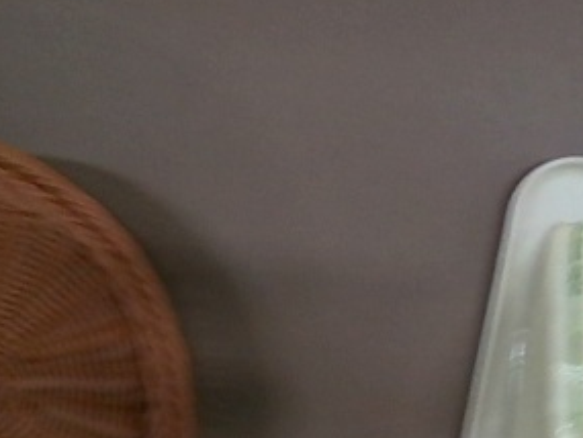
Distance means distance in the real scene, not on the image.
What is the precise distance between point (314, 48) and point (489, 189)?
0.128 m

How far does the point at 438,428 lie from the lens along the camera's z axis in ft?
1.499

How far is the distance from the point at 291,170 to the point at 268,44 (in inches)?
2.86

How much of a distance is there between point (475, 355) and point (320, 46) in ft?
0.652

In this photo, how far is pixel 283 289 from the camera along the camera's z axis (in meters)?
0.472

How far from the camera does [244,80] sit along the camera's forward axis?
472 millimetres

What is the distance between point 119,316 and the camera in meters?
0.473

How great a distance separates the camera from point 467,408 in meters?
0.452

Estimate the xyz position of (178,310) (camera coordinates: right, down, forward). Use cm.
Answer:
(-6.6, 5.5, 48.5)

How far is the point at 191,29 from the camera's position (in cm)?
47.7

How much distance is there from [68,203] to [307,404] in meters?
0.177

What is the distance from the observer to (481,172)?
44.7cm

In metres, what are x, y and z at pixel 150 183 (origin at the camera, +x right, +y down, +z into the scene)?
(-0.082, -0.020, 0.485)

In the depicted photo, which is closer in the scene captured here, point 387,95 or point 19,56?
point 387,95

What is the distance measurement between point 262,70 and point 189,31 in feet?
0.158

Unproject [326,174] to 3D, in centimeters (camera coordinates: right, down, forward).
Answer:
(2.1, -2.5, 46.5)

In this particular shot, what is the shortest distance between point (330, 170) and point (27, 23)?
198 mm

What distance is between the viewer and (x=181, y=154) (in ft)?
1.578

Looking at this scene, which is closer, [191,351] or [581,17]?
[581,17]

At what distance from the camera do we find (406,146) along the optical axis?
455mm
